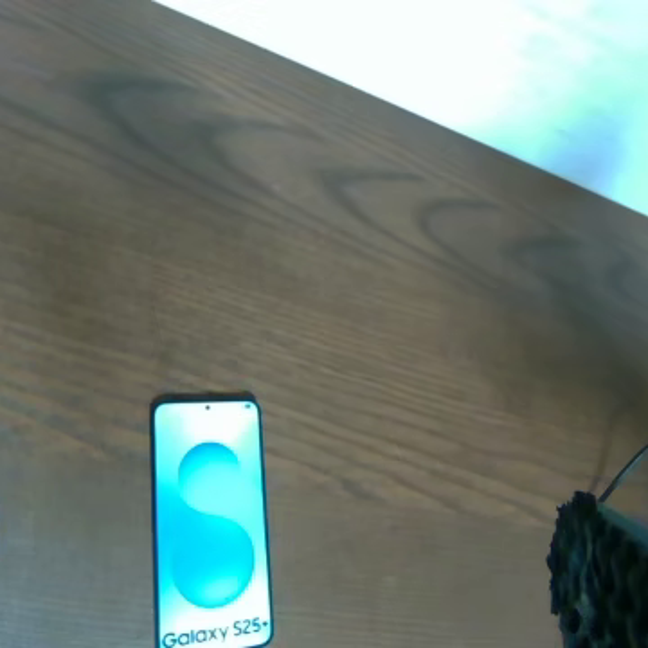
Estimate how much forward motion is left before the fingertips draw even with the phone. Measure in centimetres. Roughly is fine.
Along the gripper's pointing direction, the phone lies ahead of the fingertips by 23 centimeters.
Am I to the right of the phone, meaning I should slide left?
Yes.
